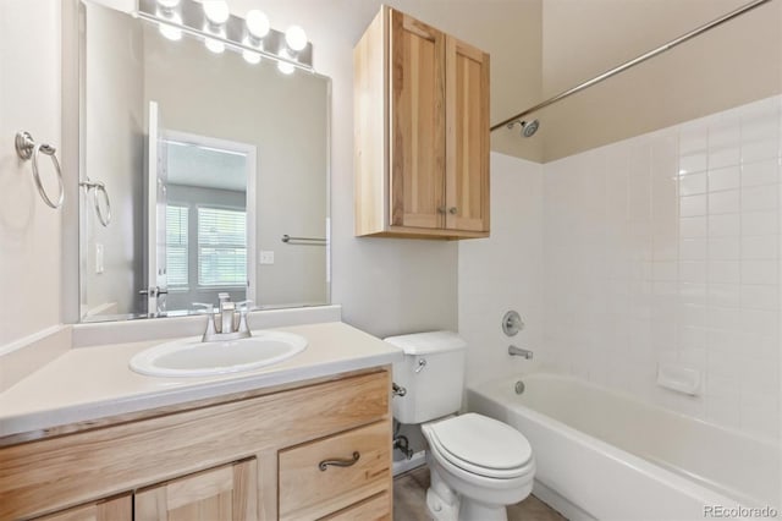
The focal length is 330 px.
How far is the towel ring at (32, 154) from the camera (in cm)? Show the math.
Endpoints: (19, 131), (61, 206)
Physical span ≈ 20.1 cm
Span in pixels = √((61 − 19)² + (206 − 131)²) = 86 px
Depth = focal length × physical span ÷ span in pixels = 330 × 20.1 ÷ 86 = 77.1 cm
